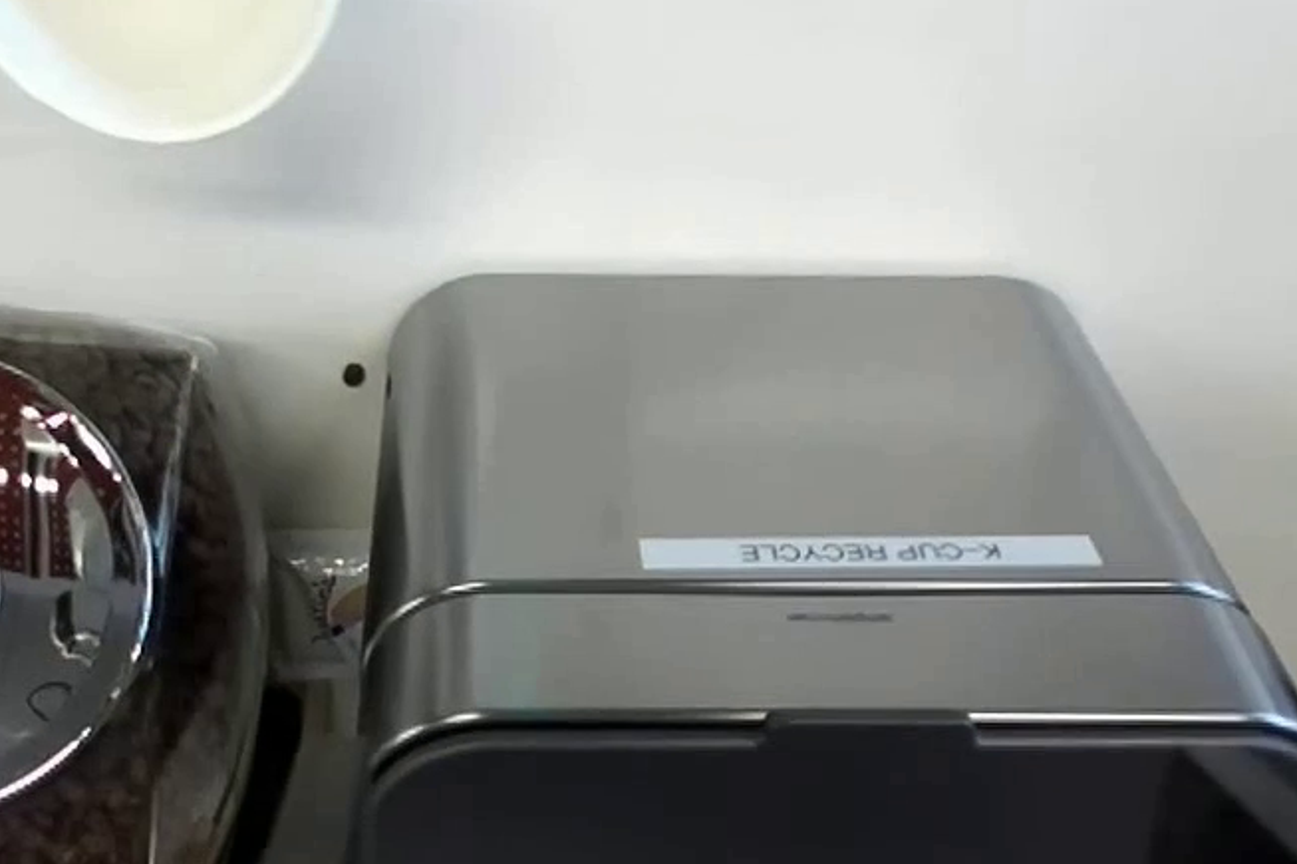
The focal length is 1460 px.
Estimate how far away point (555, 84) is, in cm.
45.0
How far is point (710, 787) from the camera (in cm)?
34.1
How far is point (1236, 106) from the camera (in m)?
0.45
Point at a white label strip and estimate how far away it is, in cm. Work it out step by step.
Position in the image: (672, 555)
Edge pixels: (640, 555), (1095, 551)
Size in pixels = √((1095 − 640)² + (555 − 551)²) = 455 px
Actual size ≈ 11.8 cm
Depth = focal length × actual size / size in pixels = 1460 × 11.8 / 455 = 37.9 cm
